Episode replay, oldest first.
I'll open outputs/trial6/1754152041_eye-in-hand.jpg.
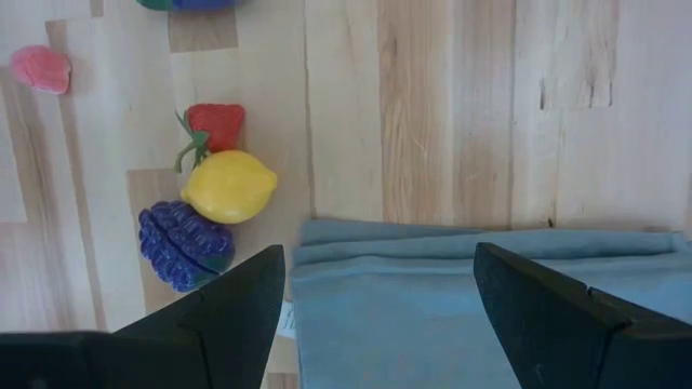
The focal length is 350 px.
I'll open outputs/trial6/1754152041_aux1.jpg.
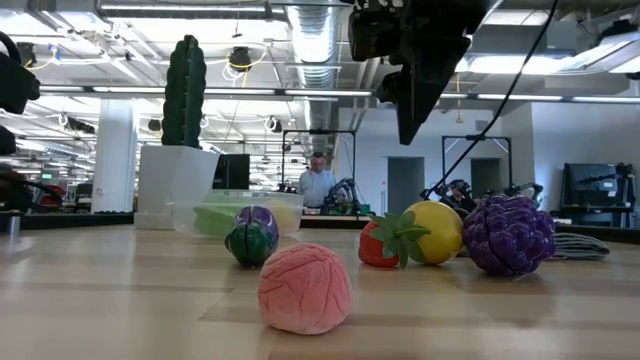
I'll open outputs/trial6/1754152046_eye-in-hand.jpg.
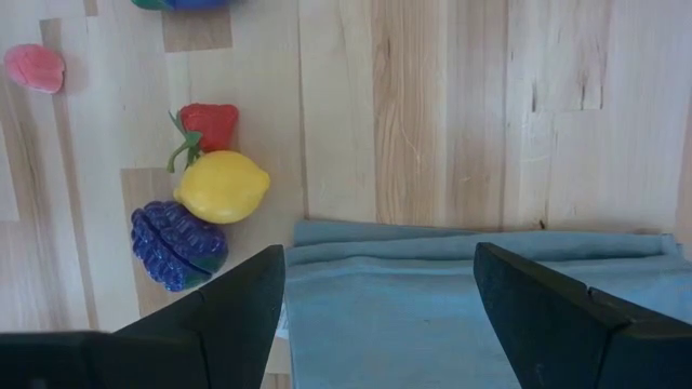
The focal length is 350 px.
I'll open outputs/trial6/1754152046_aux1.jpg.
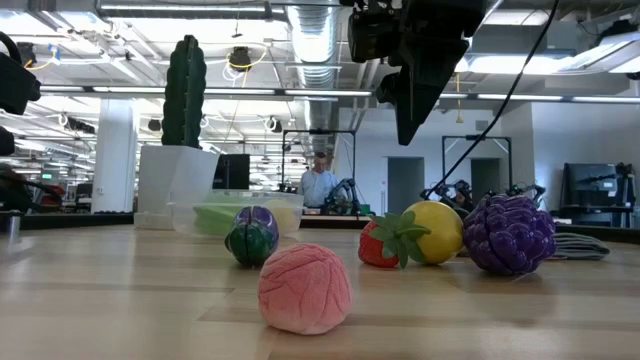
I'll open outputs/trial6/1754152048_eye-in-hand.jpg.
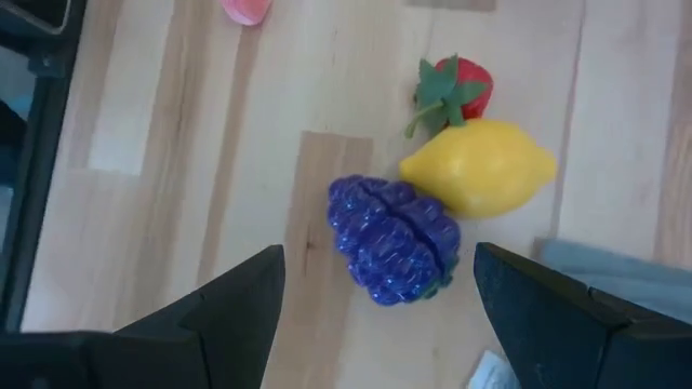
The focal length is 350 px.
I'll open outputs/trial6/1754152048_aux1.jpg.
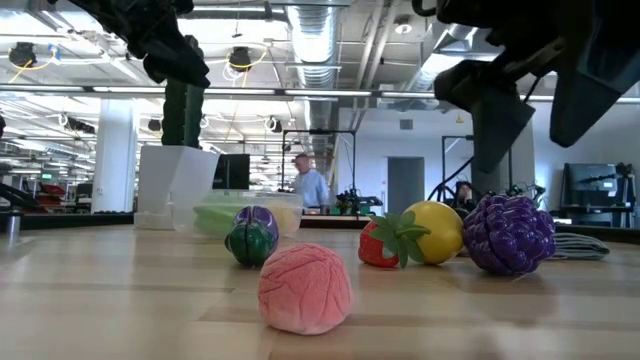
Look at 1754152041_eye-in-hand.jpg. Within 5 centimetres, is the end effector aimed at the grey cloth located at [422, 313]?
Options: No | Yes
No

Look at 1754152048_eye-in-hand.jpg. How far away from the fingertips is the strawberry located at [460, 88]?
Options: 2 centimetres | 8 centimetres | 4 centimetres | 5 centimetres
8 centimetres

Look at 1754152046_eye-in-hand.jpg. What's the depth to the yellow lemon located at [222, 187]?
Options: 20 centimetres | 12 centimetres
20 centimetres

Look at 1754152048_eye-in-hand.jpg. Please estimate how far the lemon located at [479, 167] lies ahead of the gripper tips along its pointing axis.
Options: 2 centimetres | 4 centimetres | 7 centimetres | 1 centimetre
4 centimetres

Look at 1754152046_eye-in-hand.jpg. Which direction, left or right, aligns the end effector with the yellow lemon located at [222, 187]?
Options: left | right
left

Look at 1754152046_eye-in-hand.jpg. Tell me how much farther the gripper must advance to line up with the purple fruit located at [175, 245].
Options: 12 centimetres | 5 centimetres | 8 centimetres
8 centimetres

